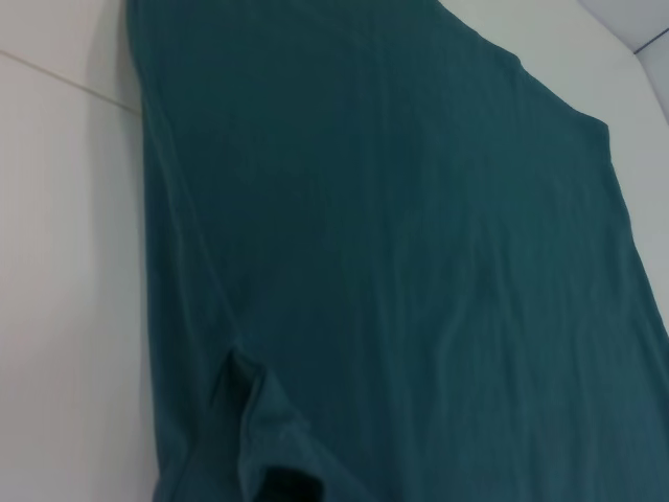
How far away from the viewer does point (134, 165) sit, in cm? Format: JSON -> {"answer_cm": 28.8}
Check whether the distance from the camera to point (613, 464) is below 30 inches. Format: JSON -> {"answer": true}
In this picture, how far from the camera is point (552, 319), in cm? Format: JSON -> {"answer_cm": 46.9}
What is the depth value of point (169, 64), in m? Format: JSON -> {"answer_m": 0.331}
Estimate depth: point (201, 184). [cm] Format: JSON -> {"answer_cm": 30.7}
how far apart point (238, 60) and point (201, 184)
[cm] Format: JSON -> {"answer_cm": 10.2}
